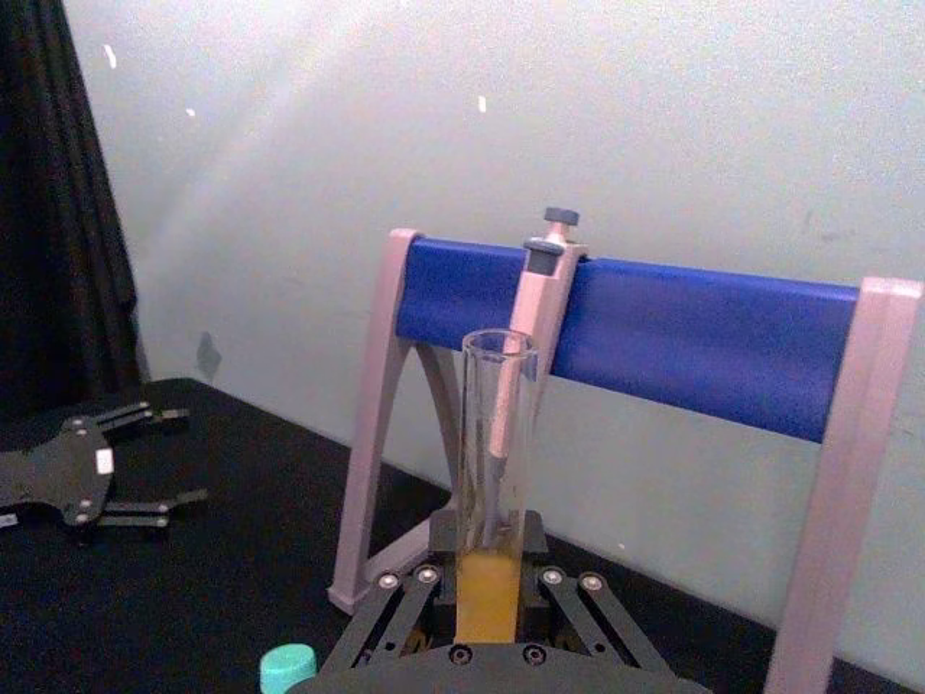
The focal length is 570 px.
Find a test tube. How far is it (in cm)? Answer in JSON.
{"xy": [502, 369], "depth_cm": 11.5}
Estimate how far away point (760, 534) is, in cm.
39.8
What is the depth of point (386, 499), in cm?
56.1
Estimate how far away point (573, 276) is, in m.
0.304
